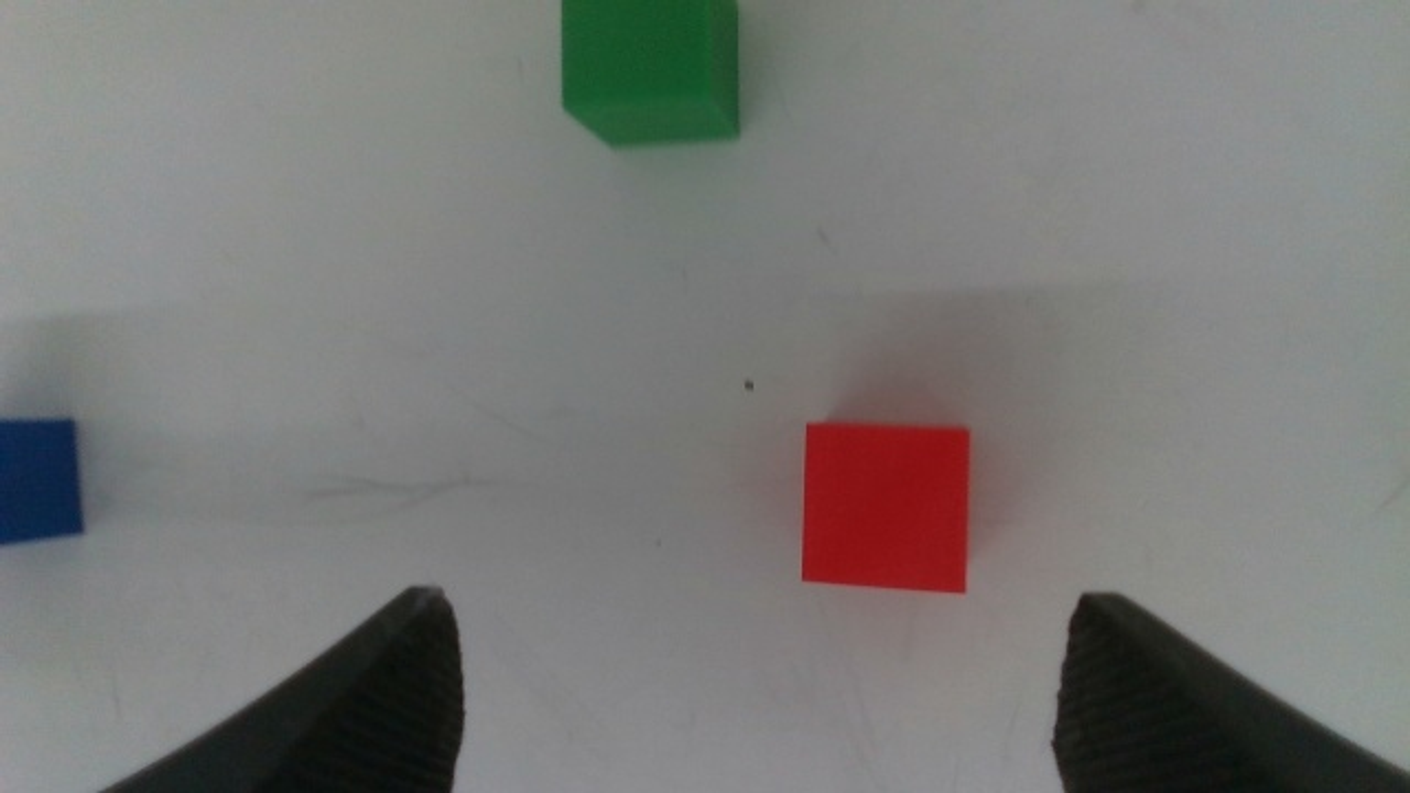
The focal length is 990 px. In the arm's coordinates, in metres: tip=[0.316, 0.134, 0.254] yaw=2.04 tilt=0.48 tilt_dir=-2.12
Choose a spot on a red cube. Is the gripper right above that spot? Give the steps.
Red cube: pixel (888, 505)
Where the gripper would land: (892, 534)
Error right in the image ≈ -0.001 m
Error up in the image ≈ 0.009 m
Image right, in the arm's axes = (cos(yaw), sin(yaw)) = (cos(2.04), sin(2.04)) = (-0.452, 0.892)
Image up, in the arm's axes = (-sin(yaw), cos(yaw)) = (-0.892, -0.452)
Move = error right · image right + error up · image up = -0.001 · (-0.452, 0.892) + 0.009 · (-0.892, -0.452) = (-0.008, -0.005) m
Goal = tip + move = (0.316, 0.134) + (-0.008, -0.005) = (0.308, 0.129) m
Length of the move = √((-0.008)² + (-0.005)²) = 0.009 m
Lined up (within 0.02 m)? 0.009 < 0.02, so yes
